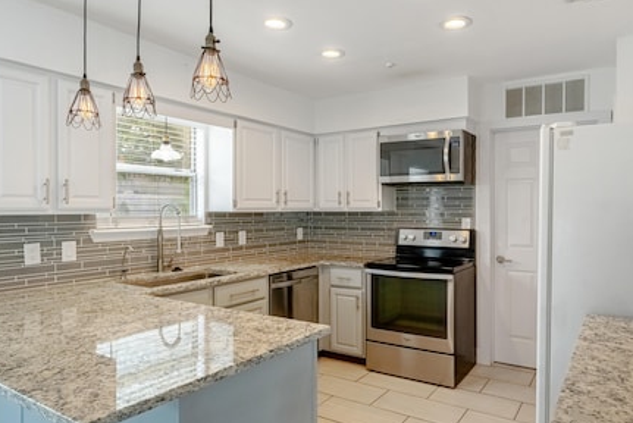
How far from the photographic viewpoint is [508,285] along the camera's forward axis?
367 cm

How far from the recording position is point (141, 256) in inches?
126

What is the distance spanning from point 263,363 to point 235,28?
198 cm

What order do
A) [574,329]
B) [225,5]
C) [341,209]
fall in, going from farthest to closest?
1. [341,209]
2. [225,5]
3. [574,329]

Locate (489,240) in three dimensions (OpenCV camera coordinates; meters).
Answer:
(1.50, 0.25, 3.66)

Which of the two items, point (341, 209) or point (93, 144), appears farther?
point (341, 209)

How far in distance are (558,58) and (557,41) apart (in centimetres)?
35

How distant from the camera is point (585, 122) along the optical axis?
10.5 ft

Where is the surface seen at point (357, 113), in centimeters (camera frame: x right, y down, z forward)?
(39, -91, 404)

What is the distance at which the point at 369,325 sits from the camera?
3654 millimetres

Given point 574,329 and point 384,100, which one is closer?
point 574,329

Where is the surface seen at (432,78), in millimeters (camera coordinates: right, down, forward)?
(962, -1093, 3517)

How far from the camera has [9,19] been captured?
90.4 inches

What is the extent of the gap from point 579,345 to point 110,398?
1.45 metres

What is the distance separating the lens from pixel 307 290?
3.82 meters

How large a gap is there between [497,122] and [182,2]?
8.56 feet

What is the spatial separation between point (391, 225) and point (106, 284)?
2.46 m

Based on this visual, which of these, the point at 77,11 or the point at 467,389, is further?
the point at 467,389

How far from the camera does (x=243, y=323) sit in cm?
175

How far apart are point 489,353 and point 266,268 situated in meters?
2.06

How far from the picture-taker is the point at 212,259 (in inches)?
145

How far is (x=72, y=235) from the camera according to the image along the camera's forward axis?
2.83 m

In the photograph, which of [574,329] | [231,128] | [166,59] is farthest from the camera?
[231,128]
